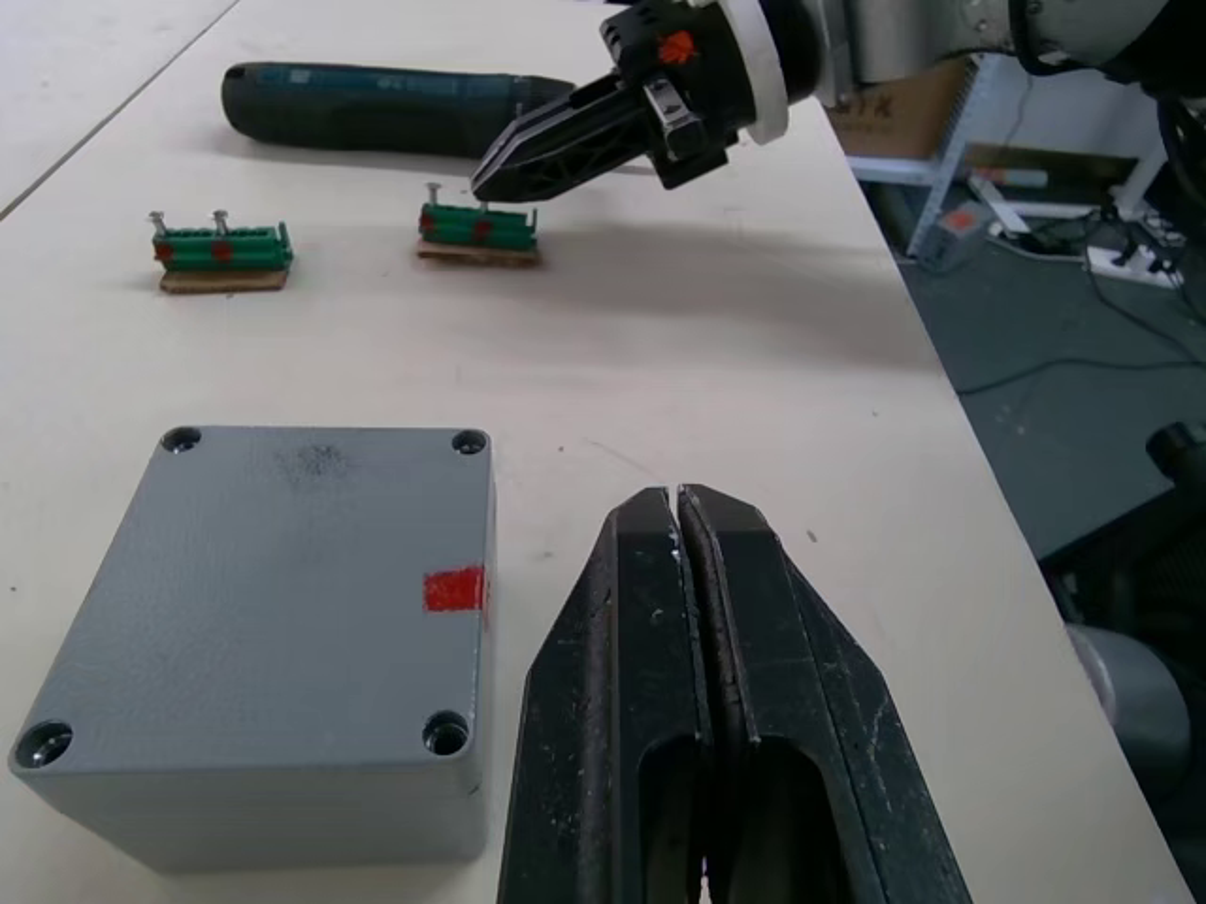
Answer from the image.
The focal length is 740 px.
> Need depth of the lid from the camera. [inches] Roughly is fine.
5 inches
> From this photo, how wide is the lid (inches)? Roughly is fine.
3 inches
